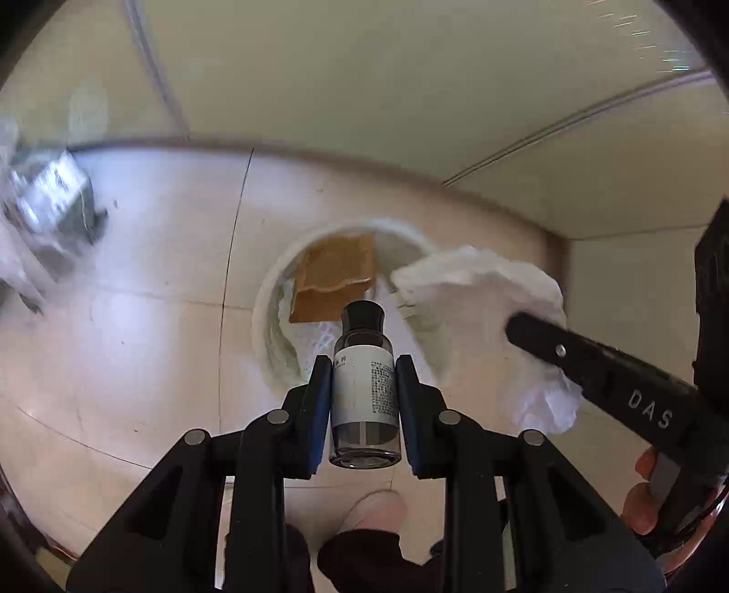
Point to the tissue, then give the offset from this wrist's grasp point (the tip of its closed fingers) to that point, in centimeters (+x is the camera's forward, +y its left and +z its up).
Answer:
(483, 292), offset (2.0, -6.8, 3.6)

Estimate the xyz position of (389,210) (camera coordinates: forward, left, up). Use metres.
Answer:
(0.407, -0.036, 0.125)

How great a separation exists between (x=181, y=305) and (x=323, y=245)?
25.7 centimetres

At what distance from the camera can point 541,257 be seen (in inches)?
20.34

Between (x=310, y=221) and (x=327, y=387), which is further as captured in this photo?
(x=310, y=221)

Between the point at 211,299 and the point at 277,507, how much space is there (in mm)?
344

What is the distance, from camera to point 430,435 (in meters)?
0.07

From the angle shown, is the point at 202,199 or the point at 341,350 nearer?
the point at 341,350

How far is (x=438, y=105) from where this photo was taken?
7.87 inches

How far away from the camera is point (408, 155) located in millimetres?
310

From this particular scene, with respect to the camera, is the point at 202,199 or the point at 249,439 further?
the point at 202,199

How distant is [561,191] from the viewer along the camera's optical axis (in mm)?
298

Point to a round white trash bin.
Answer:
[266,319]

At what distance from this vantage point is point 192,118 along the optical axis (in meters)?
0.22

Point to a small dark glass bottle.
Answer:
[363,379]

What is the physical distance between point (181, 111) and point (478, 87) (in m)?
0.29

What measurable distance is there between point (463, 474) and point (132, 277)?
1.410 ft

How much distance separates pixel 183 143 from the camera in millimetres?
301

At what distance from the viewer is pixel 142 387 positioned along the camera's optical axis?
0.30 m

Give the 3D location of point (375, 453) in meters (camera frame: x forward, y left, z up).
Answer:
(0.088, -0.003, -0.056)
